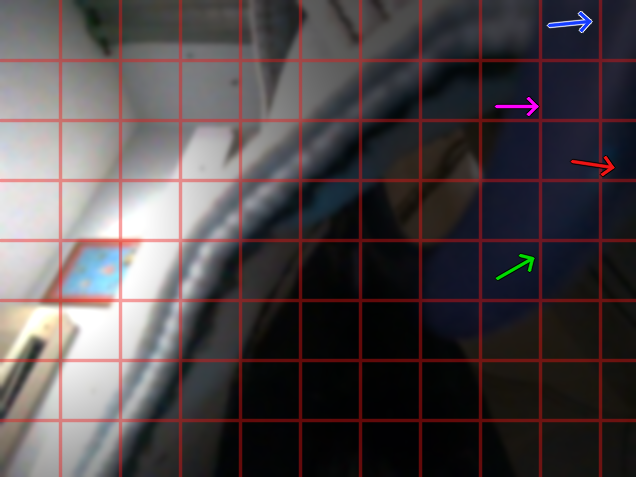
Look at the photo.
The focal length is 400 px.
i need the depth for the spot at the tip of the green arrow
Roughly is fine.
The camera is separated from the spot at the tip of the green arrow by 3 inches.
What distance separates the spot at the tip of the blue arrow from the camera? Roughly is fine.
The distance from the camera to the spot at the tip of the blue arrow comes out to 2 inches.
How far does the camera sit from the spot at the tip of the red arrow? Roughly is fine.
In this image, the depth of the spot at the tip of the red arrow is roughly 3 inches.
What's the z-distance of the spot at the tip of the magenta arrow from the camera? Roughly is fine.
From the lens, the spot at the tip of the magenta arrow is about 3 inches away.
